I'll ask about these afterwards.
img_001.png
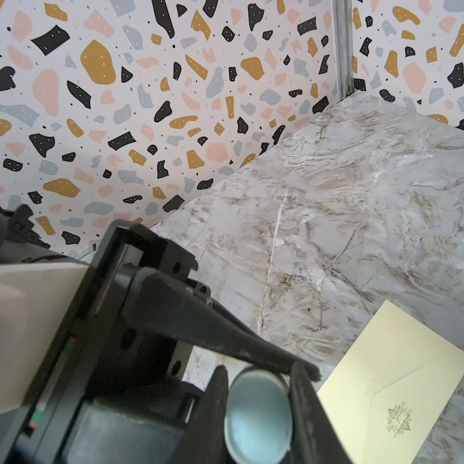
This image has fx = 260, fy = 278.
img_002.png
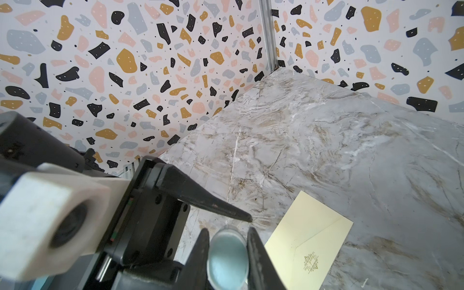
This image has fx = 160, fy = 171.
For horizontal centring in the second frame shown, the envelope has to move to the left.
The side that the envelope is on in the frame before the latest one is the right.
